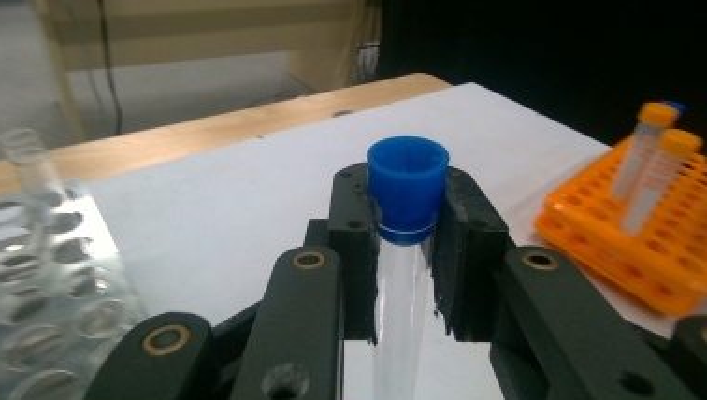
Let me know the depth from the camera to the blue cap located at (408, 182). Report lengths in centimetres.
8.8 centimetres
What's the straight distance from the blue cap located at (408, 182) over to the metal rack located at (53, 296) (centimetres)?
17.4 centimetres
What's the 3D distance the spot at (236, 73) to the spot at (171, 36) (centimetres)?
83.4 centimetres
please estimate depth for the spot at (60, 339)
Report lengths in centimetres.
16.2 centimetres
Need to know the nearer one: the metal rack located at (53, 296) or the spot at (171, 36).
The metal rack located at (53, 296)
